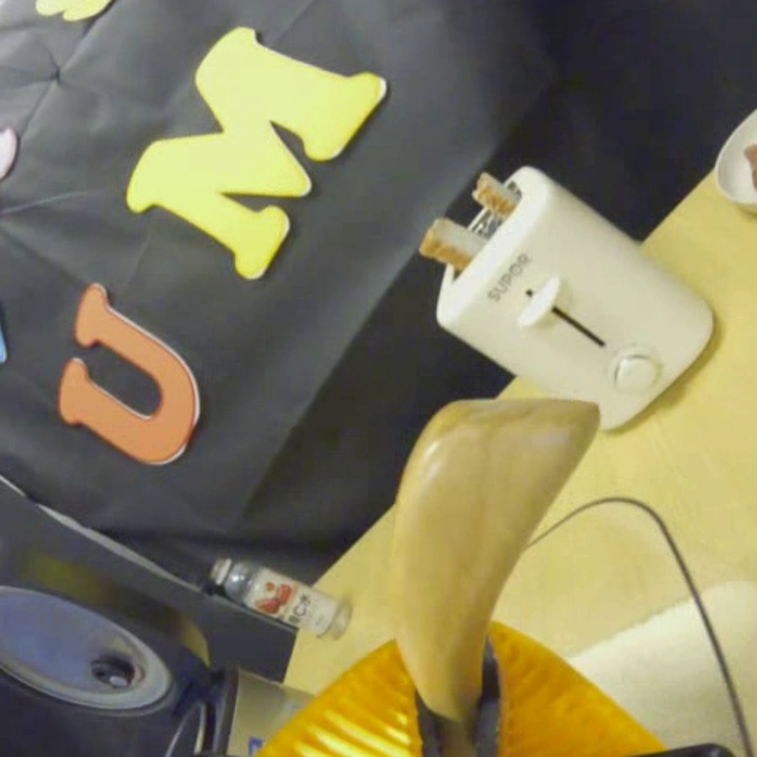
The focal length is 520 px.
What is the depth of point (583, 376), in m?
0.345
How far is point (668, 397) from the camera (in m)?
0.364
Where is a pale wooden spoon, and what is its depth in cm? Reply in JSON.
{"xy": [469, 527], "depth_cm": 8.7}
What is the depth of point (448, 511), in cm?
8.6
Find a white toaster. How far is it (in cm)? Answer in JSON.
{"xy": [573, 303], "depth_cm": 31.1}
